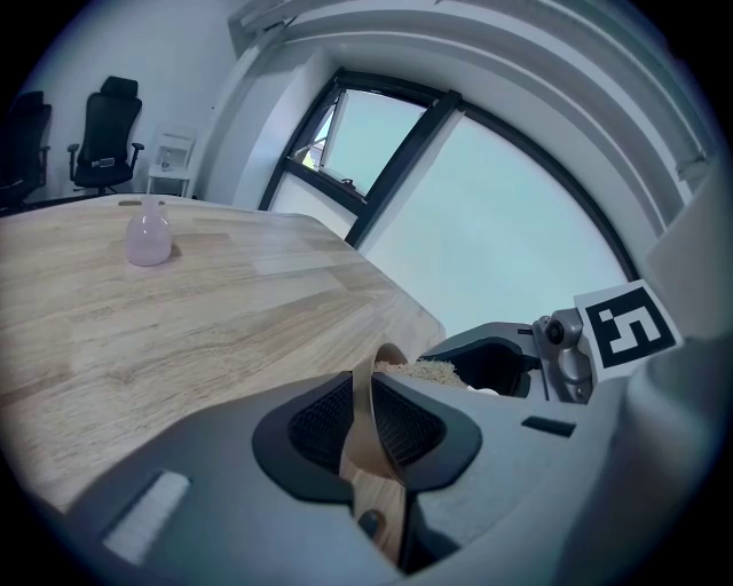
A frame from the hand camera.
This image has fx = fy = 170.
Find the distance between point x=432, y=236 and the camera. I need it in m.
0.91 m
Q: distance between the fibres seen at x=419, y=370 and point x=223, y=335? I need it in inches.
9 in
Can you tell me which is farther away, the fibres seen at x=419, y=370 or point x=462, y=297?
point x=462, y=297
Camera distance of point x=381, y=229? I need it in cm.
103 cm
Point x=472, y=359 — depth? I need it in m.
0.13 m
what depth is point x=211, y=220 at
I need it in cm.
31 cm
